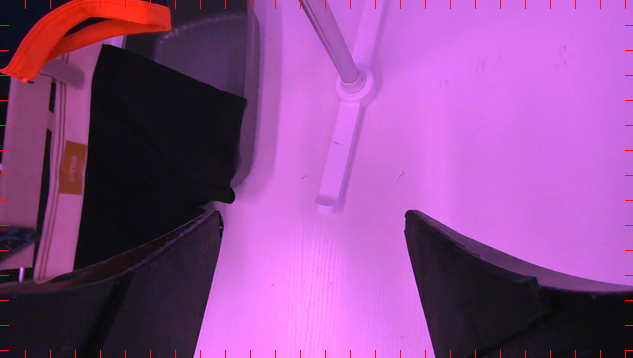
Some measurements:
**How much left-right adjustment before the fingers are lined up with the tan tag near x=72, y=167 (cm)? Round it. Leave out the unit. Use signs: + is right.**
-26

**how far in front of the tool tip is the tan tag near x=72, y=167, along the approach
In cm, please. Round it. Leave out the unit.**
15

